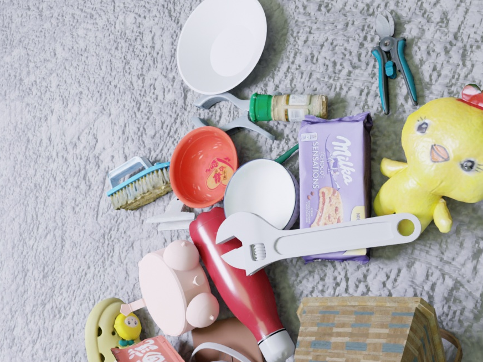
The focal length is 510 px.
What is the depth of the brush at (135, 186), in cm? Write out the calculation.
Edges: (108, 190), (171, 190)
Real size across the view ≈ 10.8 cm
Apparent size = 171 − 108 = 63 px
Depth = focal length × real size ÷ apparent size = 510 × 10.8 ÷ 63 = 87.4 cm
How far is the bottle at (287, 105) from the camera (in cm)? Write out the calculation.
Edges: (248, 107), (327, 107)
Real size across the view ≈ 11.4 cm
Apparent size = 327 − 248 = 79 px
Depth = focal length × real size ÷ apparent size = 510 × 11.4 ÷ 79 = 73.6 cm
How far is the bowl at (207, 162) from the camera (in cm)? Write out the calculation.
Edges: (203, 126), (203, 208)
Real size across the view ≈ 13.0 cm
Apparent size = 208 − 126 = 82 px
Depth = focal length × real size ÷ apparent size = 510 × 13.0 ÷ 82 = 80.9 cm
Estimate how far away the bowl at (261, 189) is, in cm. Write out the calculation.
Edges: (224, 196), (298, 196)
Real size across the view ≈ 10.7 cm
Apparent size = 298 − 224 = 74 px
Depth = focal length × real size ÷ apparent size = 510 × 10.7 ÷ 74 = 73.7 cm
